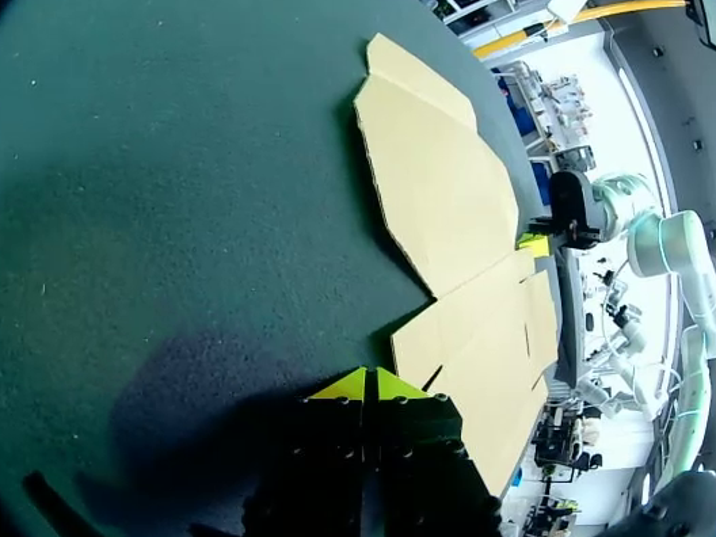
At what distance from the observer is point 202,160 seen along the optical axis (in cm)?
7.4

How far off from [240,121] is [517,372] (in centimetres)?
29.8

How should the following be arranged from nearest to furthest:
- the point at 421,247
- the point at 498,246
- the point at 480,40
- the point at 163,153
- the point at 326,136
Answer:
the point at 163,153 → the point at 326,136 → the point at 421,247 → the point at 498,246 → the point at 480,40

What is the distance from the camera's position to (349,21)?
0.143 meters

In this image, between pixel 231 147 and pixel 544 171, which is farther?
pixel 544 171

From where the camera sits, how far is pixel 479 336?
0.182 metres

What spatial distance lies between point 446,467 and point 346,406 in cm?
3.3

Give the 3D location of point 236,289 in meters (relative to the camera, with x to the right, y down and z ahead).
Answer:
(-0.035, 0.006, 0.078)

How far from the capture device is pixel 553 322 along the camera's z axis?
0.315 metres

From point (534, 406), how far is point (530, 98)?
4543 millimetres

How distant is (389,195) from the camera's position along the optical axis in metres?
0.129

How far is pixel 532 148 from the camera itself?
3.395 metres

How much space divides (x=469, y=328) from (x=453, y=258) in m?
0.048

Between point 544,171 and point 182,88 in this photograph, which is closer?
point 182,88

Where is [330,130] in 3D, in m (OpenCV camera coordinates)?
(-0.013, -0.060, 0.115)

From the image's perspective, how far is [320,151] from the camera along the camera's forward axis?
0.109 meters

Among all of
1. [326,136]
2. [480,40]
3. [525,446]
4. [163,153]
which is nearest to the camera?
[163,153]

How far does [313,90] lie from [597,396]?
2093mm

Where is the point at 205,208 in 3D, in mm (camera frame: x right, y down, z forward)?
(-45, -17, 74)

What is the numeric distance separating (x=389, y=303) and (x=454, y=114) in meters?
0.203

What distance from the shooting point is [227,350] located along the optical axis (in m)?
0.073

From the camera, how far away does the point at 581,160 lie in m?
2.938

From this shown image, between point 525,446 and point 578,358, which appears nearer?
point 525,446
